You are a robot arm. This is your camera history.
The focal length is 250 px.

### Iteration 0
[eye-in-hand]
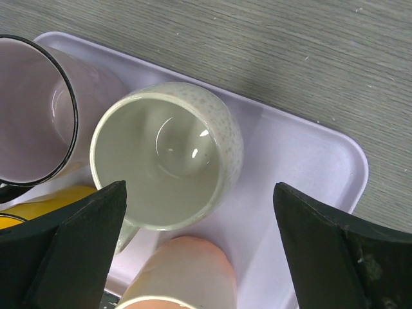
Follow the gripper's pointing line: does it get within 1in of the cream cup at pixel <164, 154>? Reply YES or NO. NO
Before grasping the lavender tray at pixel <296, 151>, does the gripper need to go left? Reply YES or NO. NO

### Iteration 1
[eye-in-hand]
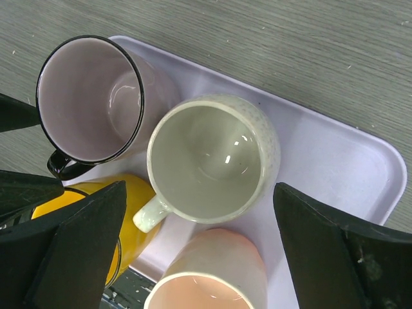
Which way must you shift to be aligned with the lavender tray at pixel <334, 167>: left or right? Right!
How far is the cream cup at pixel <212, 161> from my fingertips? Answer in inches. I estimate 3.7in.

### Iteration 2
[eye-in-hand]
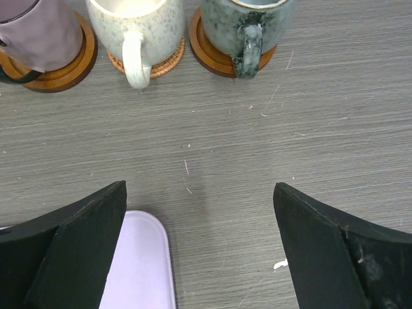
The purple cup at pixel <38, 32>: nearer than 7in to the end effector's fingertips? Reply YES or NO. NO

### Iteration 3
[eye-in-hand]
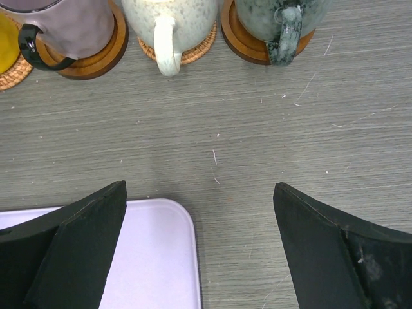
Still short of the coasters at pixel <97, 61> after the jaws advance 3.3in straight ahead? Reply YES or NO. YES
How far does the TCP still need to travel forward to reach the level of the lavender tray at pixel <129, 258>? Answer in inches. About 0.3in, forward only.
